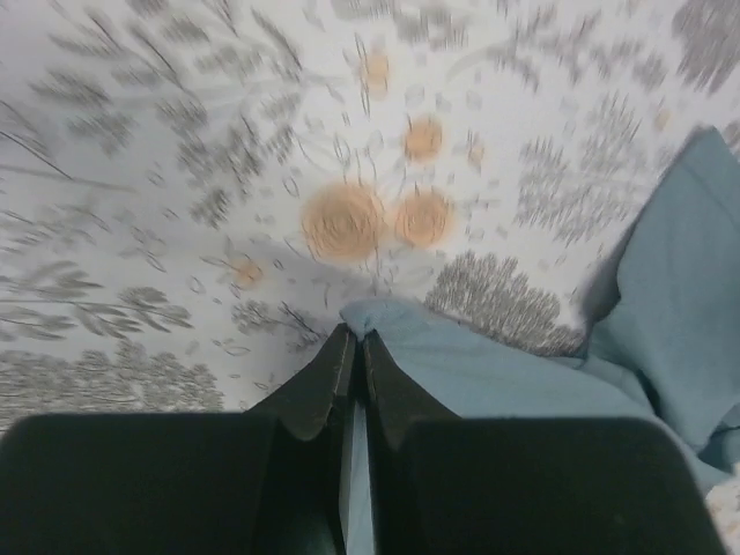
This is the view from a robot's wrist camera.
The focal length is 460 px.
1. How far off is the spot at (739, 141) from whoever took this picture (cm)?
27.5 centimetres.
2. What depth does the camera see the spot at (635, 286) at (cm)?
26.7 centimetres.
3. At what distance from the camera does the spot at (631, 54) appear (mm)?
236 millimetres.
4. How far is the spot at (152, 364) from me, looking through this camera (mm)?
213 millimetres.
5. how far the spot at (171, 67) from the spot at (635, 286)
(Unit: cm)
26.9 centimetres.
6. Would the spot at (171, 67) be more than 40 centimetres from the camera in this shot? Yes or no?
No.
